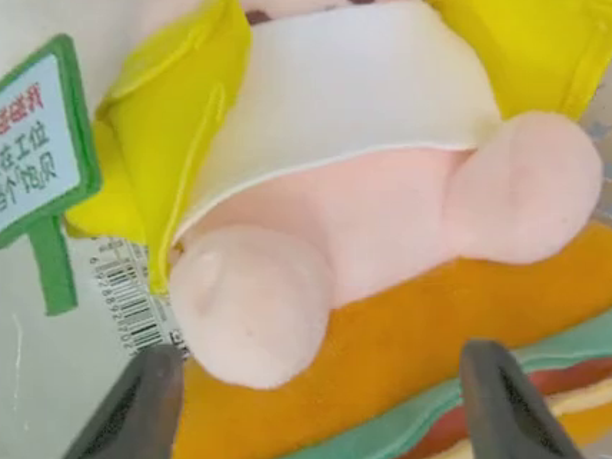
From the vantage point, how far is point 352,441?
0.456 ft

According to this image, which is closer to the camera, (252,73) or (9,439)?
(252,73)

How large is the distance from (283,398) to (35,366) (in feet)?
0.385

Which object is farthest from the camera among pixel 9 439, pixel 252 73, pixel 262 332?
pixel 9 439

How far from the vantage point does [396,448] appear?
134mm

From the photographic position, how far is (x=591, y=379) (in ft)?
0.484

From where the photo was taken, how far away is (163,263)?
0.149m

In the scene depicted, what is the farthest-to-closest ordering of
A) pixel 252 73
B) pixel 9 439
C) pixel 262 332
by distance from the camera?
pixel 9 439 → pixel 252 73 → pixel 262 332

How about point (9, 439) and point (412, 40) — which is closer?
point (412, 40)

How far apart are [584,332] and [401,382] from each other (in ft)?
0.135

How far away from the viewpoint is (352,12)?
0.533 ft

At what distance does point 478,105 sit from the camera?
0.518 ft

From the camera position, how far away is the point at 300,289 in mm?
134

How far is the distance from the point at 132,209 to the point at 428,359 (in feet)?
0.244

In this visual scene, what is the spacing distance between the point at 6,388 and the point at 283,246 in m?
0.140

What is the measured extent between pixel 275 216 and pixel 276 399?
0.039 m

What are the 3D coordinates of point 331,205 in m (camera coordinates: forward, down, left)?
(0.147, -0.005, -0.005)

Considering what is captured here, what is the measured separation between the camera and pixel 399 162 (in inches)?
5.94

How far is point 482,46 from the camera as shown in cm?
16.6

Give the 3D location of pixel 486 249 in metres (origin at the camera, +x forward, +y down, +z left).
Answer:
(0.148, 0.004, -0.038)

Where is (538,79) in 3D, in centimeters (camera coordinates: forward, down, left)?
(15.8, -3.3, -5.1)

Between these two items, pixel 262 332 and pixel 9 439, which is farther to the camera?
pixel 9 439

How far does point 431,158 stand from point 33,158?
89 mm
